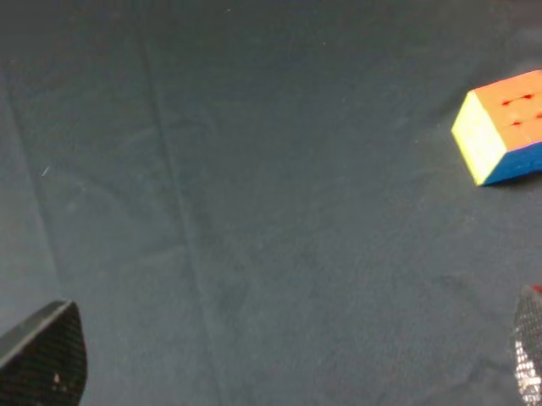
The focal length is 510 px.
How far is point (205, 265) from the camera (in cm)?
39.9
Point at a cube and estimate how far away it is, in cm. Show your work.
Pixel: (497, 126)
Edge pixels: (491, 84), (518, 175)
Span in pixels = √((518 − 491)² + (175 − 84)²) = 95 px
Real span ≈ 7.4 cm
Depth = focal length × real span ÷ span in pixels = 510 × 7.4 ÷ 95 = 39.7 cm
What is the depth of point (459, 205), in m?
0.402
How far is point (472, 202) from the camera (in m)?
0.402
